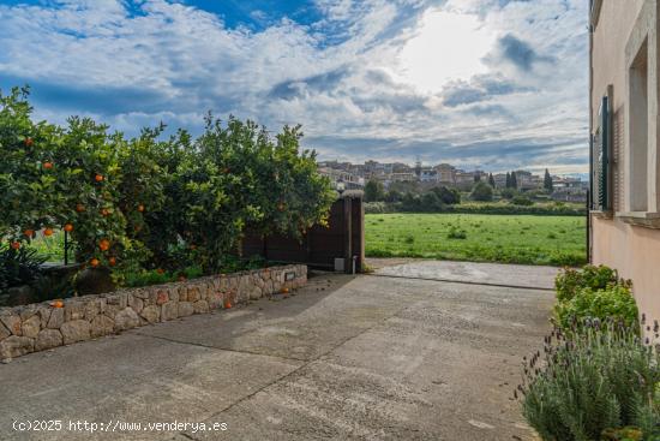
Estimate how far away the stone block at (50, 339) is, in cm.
451.6
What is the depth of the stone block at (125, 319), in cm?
528.1
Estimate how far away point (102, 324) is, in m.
5.00
